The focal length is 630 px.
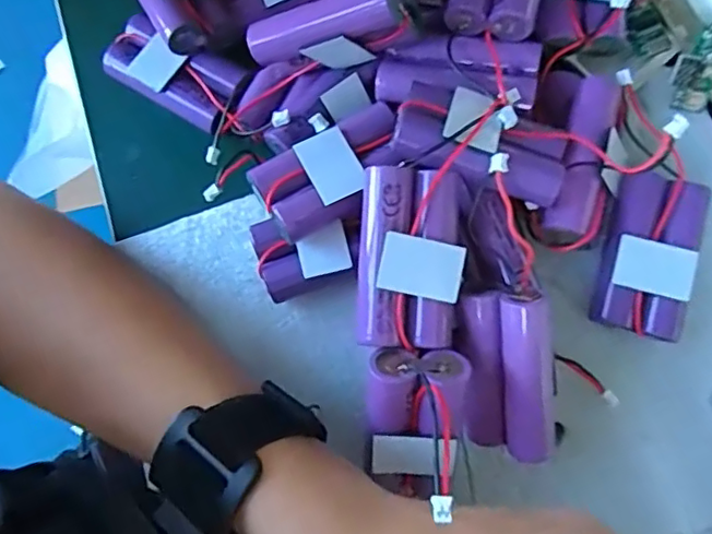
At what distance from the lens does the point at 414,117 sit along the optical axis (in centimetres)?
23.7

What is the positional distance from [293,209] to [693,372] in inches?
7.14

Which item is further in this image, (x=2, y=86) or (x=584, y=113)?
(x=2, y=86)

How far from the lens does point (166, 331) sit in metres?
0.24

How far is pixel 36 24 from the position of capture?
3.570 feet

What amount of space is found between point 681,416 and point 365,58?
7.91 inches

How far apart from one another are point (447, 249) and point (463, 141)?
4.0cm

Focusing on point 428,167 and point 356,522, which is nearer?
point 356,522

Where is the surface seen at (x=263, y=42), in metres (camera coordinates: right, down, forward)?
(-0.039, -0.095, 0.258)

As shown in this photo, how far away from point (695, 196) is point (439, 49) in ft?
0.40

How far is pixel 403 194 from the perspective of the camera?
227 millimetres

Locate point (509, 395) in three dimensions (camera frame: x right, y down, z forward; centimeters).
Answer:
(5.7, 4.8, 23.9)

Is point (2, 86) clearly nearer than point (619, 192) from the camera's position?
No

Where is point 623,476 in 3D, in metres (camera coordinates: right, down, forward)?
(0.109, 0.086, 0.265)

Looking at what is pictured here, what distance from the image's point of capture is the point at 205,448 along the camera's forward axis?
0.656ft

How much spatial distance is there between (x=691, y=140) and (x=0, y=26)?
120.3 cm

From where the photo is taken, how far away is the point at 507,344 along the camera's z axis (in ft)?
0.76

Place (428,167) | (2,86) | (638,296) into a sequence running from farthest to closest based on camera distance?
1. (2,86)
2. (638,296)
3. (428,167)

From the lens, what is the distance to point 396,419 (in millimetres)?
230

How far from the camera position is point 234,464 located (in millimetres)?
197

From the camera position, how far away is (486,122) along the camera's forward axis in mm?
233

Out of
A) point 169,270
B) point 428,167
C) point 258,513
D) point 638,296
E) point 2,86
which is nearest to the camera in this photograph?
point 258,513

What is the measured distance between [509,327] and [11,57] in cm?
118.5
